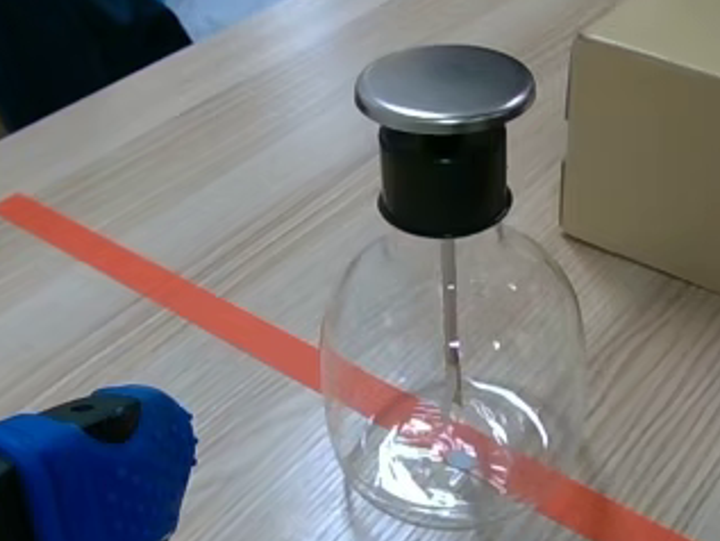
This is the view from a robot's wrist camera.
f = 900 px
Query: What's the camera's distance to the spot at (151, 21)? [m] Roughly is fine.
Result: Roughly 0.76 meters
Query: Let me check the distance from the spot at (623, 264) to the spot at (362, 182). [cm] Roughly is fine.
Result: Roughly 15 centimeters
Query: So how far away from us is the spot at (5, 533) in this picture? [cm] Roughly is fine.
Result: Roughly 8 centimeters
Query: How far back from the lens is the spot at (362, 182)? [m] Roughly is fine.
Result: Roughly 0.50 meters
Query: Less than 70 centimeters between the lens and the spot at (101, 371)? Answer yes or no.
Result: Yes
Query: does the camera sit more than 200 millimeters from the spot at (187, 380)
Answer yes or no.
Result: Yes
